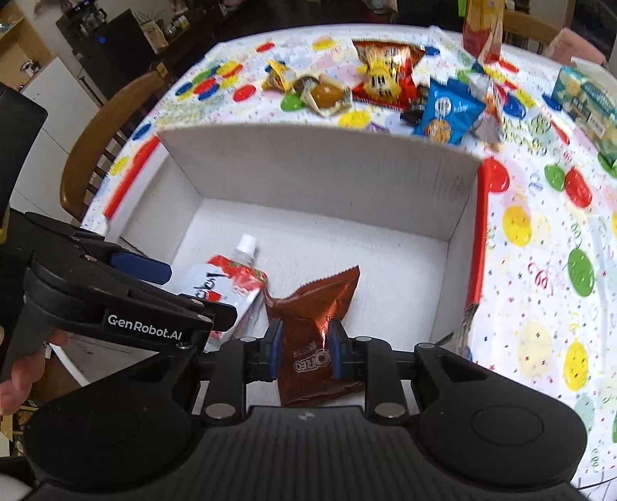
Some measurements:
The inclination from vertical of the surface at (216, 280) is 77°.
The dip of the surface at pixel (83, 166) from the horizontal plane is 84°.
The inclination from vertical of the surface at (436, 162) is 4°.
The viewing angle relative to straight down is 28°.
